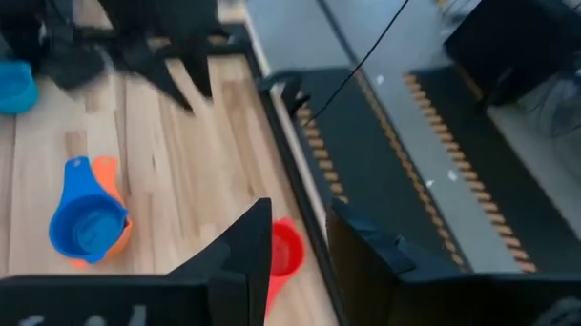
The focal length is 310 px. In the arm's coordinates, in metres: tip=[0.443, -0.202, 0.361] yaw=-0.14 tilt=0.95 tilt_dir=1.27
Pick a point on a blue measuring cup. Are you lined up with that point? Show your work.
Blue measuring cup: at (88, 220)
Spot straight below the gripper: (222, 316)
Error right in the image ≈ -0.186 m
Error up in the image ≈ 0.105 m
Image right, in the arm's axes = (cos(yaw), sin(yaw)) = (cos(-0.14), sin(-0.14)) = (0.990, -0.140)
Image up, in the arm's axes = (-sin(yaw), cos(yaw)) = (0.140, 0.990)
Move = error right × image right + error up × image up = -0.186 × (0.990, -0.140) + 0.105 × (0.140, 0.990) = (-0.169, 0.130) m
New position = tip + move = (0.443, -0.202) + (-0.169, 0.130) = (0.274, -0.072) m
Length of the move = √((-0.169)² + 0.130²) = 0.213 m
Lined up (within 0.02 m)? 0.213 ≥ 0.02, so no
